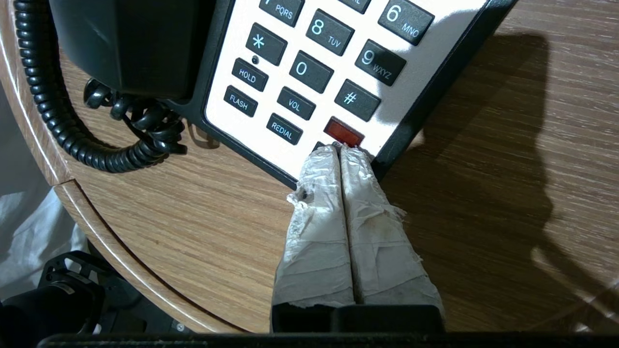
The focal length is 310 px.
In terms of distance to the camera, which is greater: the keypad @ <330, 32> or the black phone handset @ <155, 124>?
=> black phone handset
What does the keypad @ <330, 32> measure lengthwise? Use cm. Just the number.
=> 1.4
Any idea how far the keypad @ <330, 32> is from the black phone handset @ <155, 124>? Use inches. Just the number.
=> 3.8
